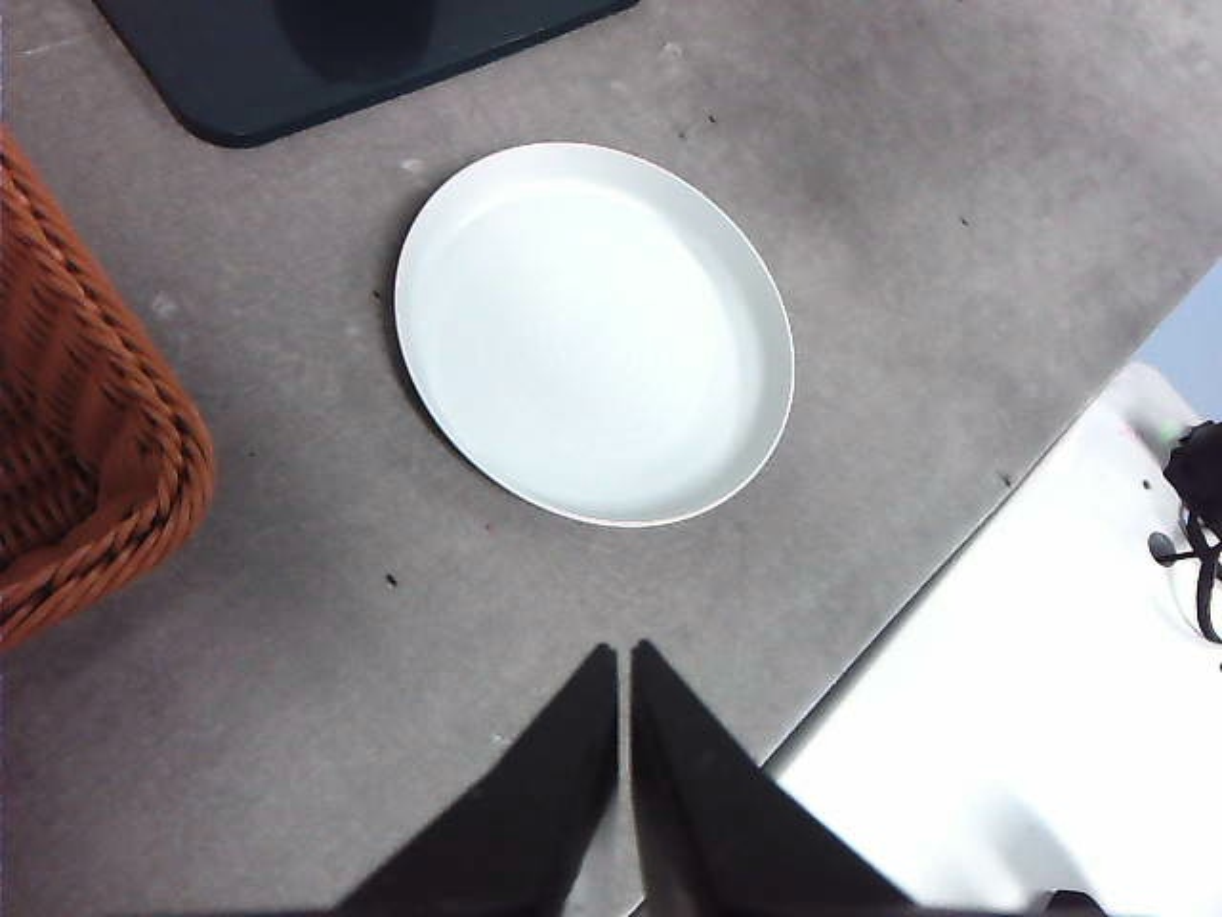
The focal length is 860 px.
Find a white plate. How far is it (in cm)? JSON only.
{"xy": [594, 331], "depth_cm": 39.9}
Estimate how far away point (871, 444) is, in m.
0.442
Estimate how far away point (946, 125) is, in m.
0.545
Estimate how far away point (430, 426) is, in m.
0.360
